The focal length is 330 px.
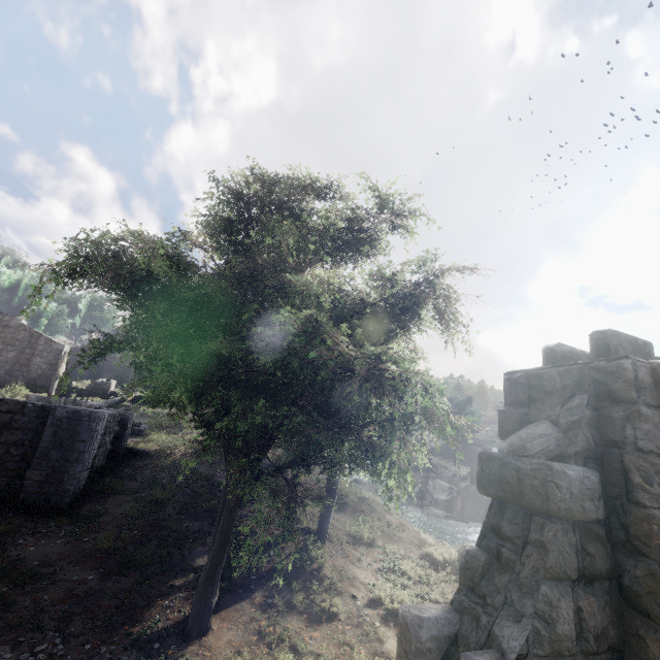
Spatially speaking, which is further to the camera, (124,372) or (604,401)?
(124,372)

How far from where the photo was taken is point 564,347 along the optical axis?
357cm

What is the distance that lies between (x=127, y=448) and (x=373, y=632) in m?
14.0

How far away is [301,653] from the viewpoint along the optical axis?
6.80 m

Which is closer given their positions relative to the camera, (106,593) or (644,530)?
(644,530)

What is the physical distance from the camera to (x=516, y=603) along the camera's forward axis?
2291mm

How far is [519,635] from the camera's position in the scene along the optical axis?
7.00ft

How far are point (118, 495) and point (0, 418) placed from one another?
4556 millimetres

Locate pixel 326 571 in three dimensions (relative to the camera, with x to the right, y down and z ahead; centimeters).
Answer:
(-10, 668, 911)

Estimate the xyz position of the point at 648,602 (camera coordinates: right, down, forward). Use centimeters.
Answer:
(216, 185, 224)

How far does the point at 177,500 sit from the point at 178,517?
91 cm

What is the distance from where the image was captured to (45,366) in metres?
27.8

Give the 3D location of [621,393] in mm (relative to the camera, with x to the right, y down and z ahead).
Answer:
(2340, 509, 2650)

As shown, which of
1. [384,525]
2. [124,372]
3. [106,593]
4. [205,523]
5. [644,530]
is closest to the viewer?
[644,530]

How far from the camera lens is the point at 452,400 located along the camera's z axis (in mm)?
65562

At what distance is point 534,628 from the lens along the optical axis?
213 cm

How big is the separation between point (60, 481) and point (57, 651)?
6.12 metres

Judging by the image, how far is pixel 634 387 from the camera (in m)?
2.59

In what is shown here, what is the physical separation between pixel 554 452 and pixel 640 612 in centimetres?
107

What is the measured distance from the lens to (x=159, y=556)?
890 centimetres

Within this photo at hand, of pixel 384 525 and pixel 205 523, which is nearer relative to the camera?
pixel 205 523

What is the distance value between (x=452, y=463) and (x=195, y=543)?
6391 centimetres

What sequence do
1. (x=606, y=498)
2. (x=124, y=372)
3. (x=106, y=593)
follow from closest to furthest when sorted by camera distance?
1. (x=606, y=498)
2. (x=106, y=593)
3. (x=124, y=372)
